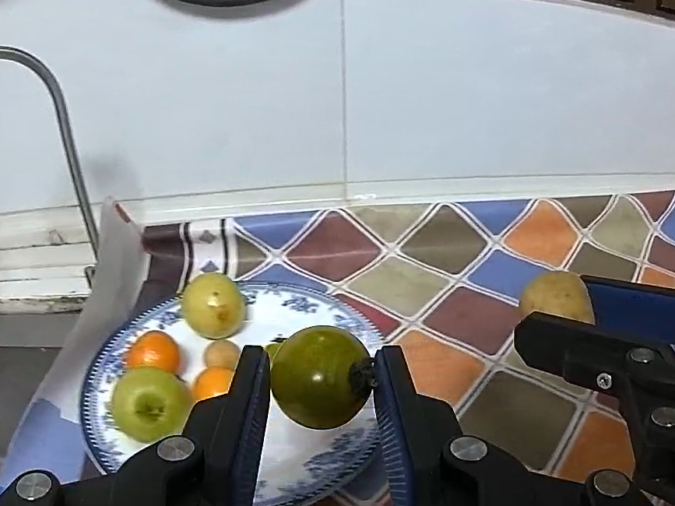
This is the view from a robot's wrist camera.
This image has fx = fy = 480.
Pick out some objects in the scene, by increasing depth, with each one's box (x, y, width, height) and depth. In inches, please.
- green apple: [110, 367, 82, 76]; 10.1 in
- orange fruit: [192, 367, 42, 34]; 11.1 in
- orange fruit: [125, 330, 56, 44]; 11.9 in

